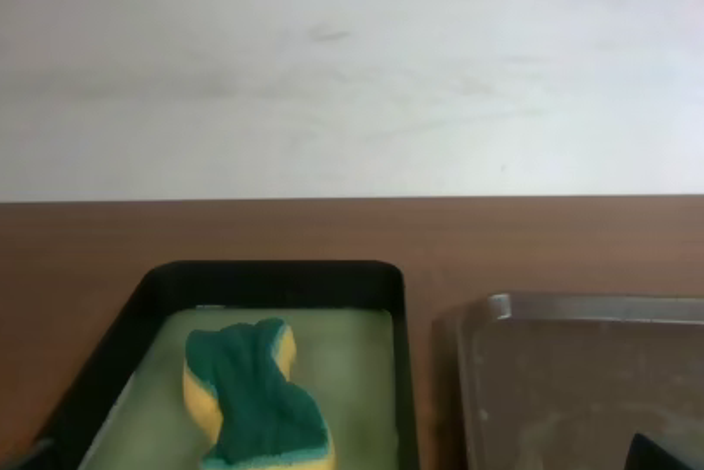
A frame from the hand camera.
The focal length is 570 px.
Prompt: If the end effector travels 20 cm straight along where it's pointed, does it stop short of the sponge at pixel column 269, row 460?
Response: no

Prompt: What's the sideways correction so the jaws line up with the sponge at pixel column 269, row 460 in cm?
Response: Just about 3.8 cm left.

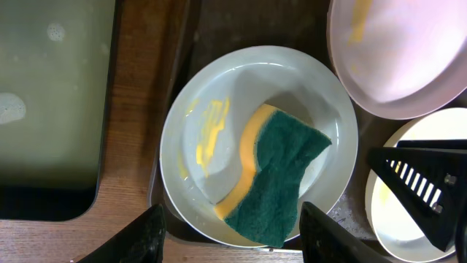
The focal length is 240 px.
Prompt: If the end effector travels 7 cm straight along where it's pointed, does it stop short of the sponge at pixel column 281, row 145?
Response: yes

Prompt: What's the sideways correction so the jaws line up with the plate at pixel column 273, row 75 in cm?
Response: Just about 3.7 cm right.

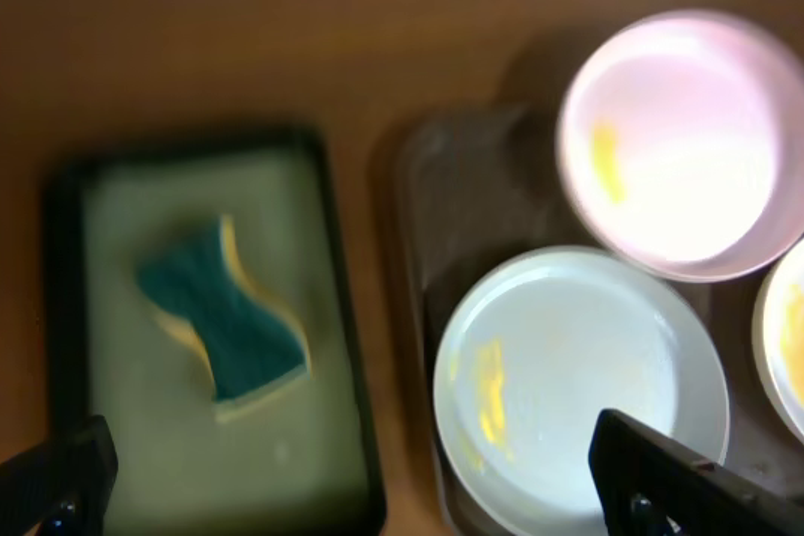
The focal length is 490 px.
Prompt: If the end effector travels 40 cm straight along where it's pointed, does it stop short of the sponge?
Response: no

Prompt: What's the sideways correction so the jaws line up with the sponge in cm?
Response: Just about 6.9 cm left.

